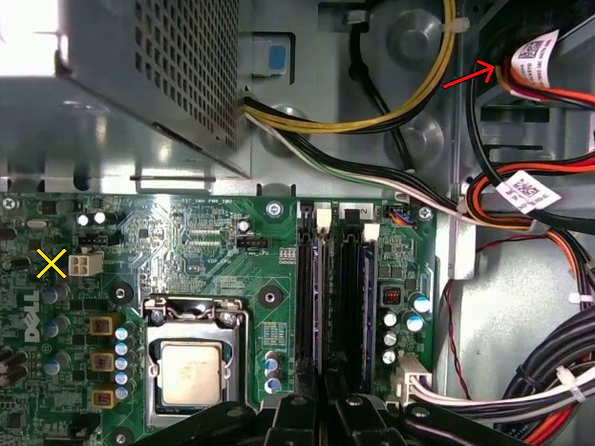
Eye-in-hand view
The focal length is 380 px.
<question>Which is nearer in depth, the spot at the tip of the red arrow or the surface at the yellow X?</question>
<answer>Looks like the spot at the tip of the red arrow.</answer>
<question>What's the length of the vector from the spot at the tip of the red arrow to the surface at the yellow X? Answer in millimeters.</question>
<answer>approx 225 millimeters</answer>
